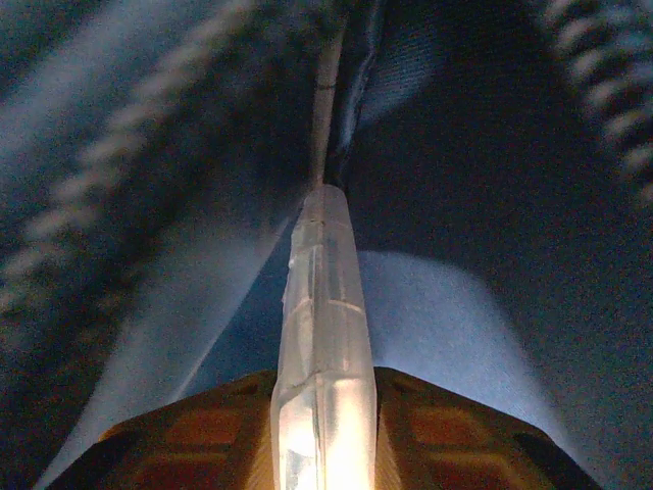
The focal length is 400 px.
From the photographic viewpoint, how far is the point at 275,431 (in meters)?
0.071

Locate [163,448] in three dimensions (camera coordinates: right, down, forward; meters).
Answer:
(-0.024, 0.031, 0.060)

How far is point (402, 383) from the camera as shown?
8.2 centimetres

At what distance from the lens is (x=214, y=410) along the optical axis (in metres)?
0.071

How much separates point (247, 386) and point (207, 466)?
0.024 metres

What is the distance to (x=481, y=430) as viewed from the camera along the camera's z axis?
0.066 meters

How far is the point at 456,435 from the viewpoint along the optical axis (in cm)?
7.1

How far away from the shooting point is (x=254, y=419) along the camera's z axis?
68mm

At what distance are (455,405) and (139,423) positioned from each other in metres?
0.055

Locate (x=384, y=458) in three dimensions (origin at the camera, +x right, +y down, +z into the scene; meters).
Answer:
(0.010, 0.037, 0.068)

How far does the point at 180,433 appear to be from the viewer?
67 millimetres

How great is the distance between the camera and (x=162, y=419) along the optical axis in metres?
0.068

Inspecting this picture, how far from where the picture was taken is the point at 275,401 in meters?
0.072

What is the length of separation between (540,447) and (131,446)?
0.202 ft

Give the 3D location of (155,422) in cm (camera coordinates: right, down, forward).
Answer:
(-2.8, 3.0, 6.7)
